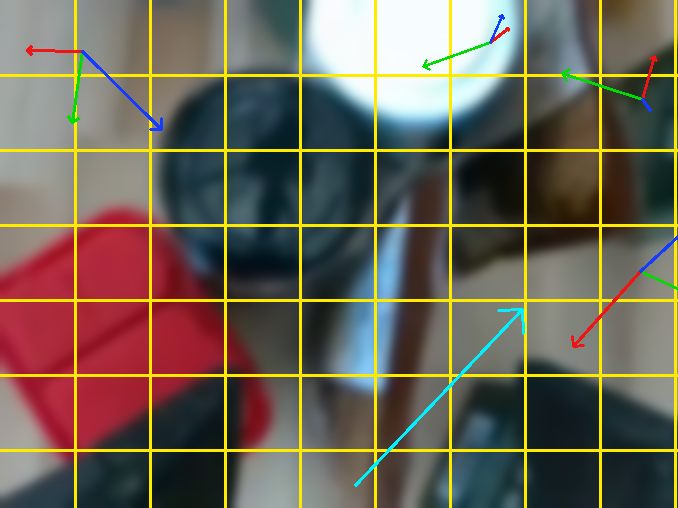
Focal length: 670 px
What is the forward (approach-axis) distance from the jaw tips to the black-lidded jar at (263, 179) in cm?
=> 4.2
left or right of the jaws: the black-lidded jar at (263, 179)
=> left
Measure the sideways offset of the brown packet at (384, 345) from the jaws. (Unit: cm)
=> 0.5 to the right
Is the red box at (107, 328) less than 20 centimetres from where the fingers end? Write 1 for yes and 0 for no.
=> 1
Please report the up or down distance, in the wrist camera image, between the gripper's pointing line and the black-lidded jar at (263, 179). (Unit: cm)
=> 2.7 up
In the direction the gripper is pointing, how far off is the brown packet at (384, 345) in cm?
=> 3.1
